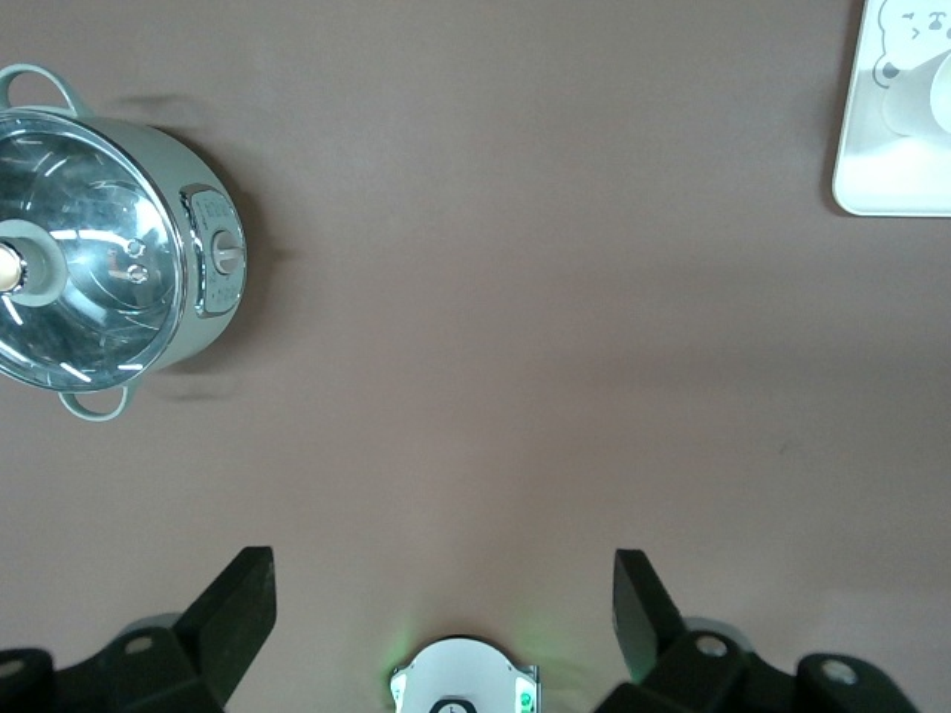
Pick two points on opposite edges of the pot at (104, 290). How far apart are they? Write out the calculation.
Real size ≈ 26.0 cm
Opposite edges: (124, 122), (124, 407)
Apparent size = 407 - 122 = 285 px
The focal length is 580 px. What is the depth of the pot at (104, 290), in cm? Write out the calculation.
Depth = focal length · real size / apparent size = 580 · 26.0 / 285 = 52.9 cm
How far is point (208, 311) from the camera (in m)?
0.535
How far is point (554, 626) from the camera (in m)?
0.725
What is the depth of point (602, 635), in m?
0.724
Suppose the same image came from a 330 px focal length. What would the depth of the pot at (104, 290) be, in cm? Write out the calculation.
Depth = focal length · real size / apparent size = 330 · 26.0 / 285 = 30.1 cm
